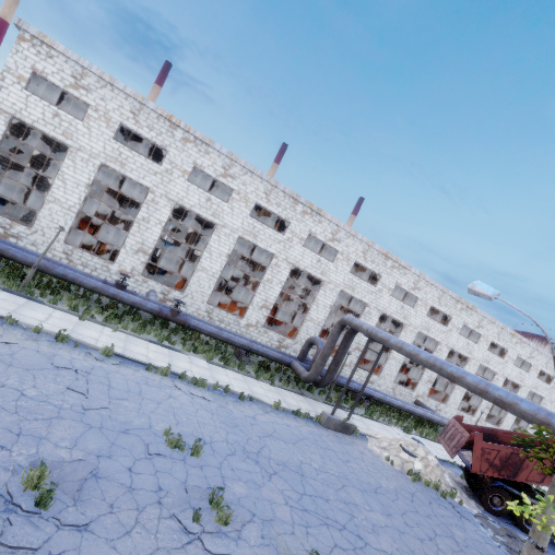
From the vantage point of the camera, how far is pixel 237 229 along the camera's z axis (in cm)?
2390

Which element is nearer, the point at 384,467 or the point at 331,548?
the point at 331,548

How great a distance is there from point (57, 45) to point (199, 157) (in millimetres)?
8640

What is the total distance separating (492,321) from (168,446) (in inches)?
1318

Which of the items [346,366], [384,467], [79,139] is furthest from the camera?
[346,366]

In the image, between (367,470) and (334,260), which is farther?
(334,260)

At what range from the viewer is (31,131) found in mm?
24533

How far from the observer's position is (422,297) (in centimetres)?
2991

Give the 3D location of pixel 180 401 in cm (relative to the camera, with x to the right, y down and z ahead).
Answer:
(-337, 437, 1213)

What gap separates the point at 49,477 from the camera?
654 cm

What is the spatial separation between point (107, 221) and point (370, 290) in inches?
1106

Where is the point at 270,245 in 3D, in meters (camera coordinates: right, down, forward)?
(-0.46, -2.20, 24.80)

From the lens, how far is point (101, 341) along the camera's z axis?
14.1 metres

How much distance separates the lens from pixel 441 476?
51.6 ft

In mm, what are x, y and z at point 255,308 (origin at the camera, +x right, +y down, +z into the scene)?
(-1575, 2305, 25116)

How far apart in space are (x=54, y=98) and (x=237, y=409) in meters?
25.5

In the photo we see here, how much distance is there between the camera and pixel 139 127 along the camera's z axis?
21213mm

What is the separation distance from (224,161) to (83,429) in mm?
18413

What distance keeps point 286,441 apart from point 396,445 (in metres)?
7.35

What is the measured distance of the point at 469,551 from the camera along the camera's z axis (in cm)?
1103

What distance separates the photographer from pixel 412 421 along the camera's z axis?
2559 centimetres

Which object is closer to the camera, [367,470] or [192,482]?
[192,482]

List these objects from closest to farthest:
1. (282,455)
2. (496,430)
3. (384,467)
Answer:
(282,455), (384,467), (496,430)
